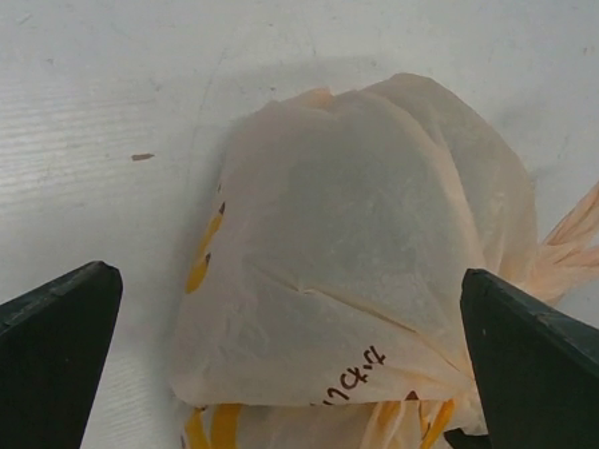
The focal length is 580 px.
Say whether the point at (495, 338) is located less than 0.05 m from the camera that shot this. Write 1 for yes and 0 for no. 0
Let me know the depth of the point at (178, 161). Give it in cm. Roughly 33.8 cm
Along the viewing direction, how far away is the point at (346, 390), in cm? Roughly 22.8 cm
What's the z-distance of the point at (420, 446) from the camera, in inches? Roughly 9.9 in
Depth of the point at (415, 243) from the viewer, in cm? Roughly 22.8 cm
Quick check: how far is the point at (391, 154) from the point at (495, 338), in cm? Roughly 12.8 cm
